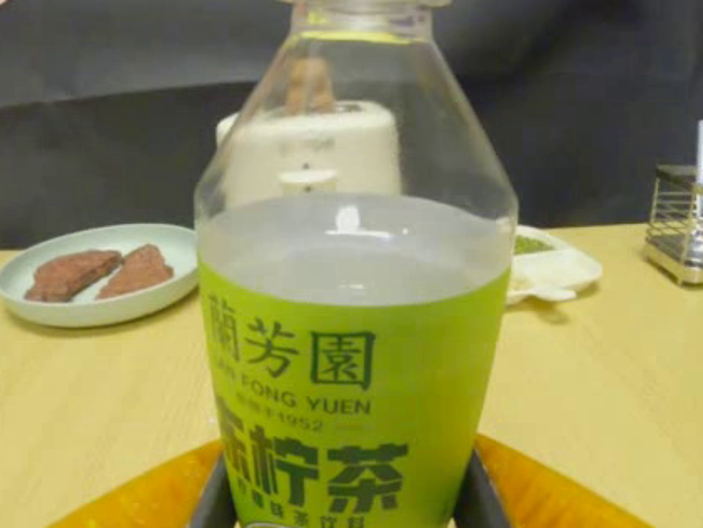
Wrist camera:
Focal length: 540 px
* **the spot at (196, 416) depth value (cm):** 27.9
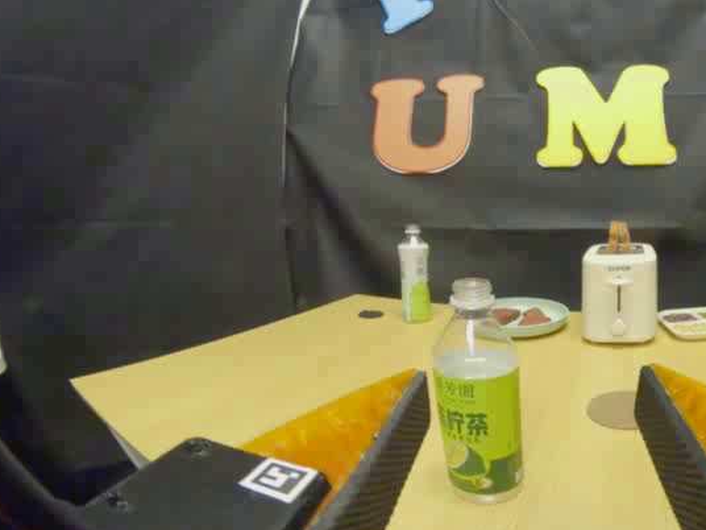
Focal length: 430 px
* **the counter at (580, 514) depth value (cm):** 22.7
